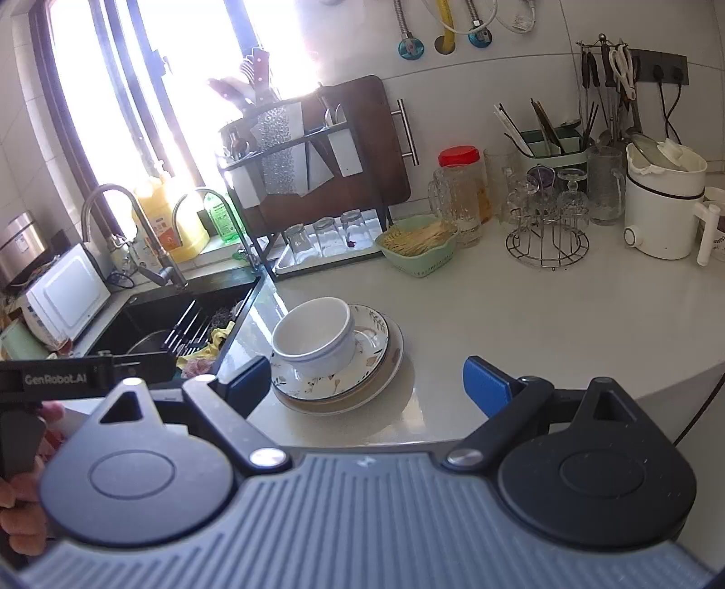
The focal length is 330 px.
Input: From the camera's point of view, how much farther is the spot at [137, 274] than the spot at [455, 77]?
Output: 0.467 m.
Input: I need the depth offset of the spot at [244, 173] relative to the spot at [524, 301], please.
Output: 0.139 m.
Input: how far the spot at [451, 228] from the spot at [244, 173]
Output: 0.424 m.
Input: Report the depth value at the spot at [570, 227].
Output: 0.600 m.
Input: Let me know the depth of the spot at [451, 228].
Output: 0.587 m.
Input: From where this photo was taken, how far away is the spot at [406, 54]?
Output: 0.606 m.
